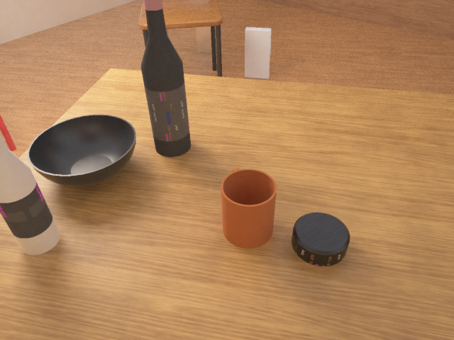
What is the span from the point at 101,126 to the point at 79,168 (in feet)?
0.34

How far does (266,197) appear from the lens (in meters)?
0.61

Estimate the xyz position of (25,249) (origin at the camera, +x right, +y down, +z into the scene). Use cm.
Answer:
(-31.4, 12.4, 58.4)

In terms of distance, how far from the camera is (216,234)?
61.3cm

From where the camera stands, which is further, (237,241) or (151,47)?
(151,47)

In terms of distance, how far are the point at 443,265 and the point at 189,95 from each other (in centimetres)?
67.8

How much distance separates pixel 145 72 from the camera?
66.4cm

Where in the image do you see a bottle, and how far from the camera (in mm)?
[164, 86], 672 mm

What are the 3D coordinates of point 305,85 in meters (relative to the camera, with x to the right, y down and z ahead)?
(0.209, -0.226, 1.001)

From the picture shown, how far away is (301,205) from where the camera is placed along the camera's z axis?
659mm

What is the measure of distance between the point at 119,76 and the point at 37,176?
0.44 metres

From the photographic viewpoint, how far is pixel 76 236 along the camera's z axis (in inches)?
24.25

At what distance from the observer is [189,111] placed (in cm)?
91.1

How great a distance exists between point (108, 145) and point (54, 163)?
0.11 meters

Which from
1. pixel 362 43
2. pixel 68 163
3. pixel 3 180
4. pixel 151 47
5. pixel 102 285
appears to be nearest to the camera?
pixel 3 180

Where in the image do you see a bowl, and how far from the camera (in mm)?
[83,149], 783 mm

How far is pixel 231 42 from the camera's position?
2.92 meters

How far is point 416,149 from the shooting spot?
0.78m

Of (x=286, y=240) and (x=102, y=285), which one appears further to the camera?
(x=286, y=240)
